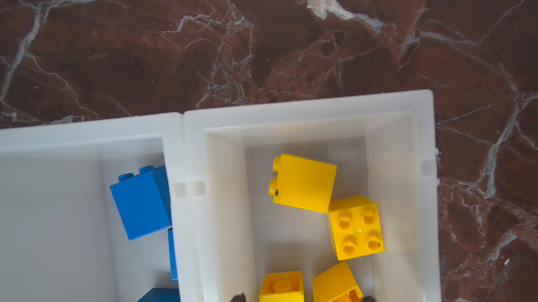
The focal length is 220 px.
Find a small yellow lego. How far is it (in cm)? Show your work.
Pixel: (302, 185)
Edges: (276, 177), (332, 189)
Size in the image = √((332 − 276)² + (189 − 177)²) = 57 px
Physical size ≈ 3.9 cm
Distance = focal length × physical size ÷ size in the image = 220 × 3.9 ÷ 57 = 15.1 cm
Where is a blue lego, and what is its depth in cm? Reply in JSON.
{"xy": [141, 195], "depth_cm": 15.3}
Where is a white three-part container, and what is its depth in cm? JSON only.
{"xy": [73, 275], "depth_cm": 15.6}
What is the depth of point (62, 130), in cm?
10.6
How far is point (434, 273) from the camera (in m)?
0.111
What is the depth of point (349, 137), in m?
0.181
